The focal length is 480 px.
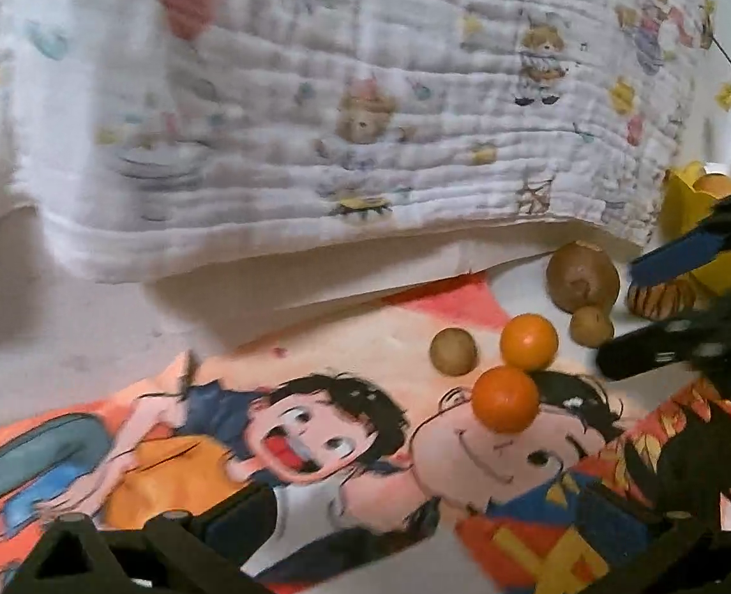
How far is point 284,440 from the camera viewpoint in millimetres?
219

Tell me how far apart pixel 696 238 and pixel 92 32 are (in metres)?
0.281

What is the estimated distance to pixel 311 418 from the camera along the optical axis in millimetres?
233

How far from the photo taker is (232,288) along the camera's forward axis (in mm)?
227

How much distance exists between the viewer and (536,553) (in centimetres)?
15.1

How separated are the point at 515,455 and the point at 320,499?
0.092 meters

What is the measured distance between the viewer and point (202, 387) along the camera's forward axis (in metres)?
0.252

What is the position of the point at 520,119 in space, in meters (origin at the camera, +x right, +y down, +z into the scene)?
(0.089, -0.110, 0.262)

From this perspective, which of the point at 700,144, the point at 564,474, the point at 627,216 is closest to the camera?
the point at 564,474

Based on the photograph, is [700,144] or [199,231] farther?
[700,144]

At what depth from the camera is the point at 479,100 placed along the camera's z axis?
0.246 metres

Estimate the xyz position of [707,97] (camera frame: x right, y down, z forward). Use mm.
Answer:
(337, -225, 363)

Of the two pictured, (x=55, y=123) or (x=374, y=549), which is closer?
(x=55, y=123)

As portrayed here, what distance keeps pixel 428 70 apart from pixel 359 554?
227mm

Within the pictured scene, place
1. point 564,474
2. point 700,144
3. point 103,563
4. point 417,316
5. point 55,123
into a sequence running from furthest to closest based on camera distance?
1. point 700,144
2. point 417,316
3. point 564,474
4. point 55,123
5. point 103,563

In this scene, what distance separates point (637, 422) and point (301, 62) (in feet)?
0.791

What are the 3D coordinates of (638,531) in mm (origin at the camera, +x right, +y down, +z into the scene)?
(60, 51, 82)

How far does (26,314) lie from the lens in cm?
20.4

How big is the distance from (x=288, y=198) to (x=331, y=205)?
0.080 feet

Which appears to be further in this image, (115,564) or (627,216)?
(627,216)

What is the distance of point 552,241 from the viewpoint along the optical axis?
33.3cm

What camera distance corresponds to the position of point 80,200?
140mm

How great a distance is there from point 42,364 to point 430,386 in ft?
0.725
